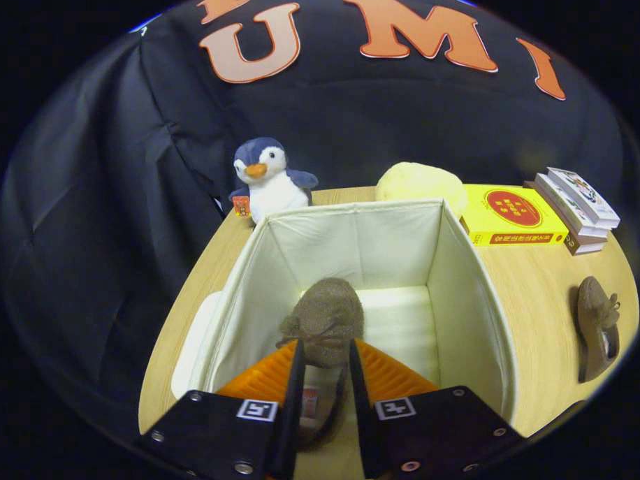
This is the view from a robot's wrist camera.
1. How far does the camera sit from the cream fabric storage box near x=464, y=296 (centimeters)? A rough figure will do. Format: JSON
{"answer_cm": 15}
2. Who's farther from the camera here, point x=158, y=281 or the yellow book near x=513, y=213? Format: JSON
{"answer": "point x=158, y=281"}
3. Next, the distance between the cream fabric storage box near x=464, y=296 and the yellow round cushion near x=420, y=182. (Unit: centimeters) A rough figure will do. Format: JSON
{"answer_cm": 23}
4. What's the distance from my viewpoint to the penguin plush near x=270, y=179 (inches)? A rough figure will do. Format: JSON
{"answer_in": 16}
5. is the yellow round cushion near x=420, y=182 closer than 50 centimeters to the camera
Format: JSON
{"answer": true}
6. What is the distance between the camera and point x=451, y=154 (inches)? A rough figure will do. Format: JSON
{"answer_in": 19}
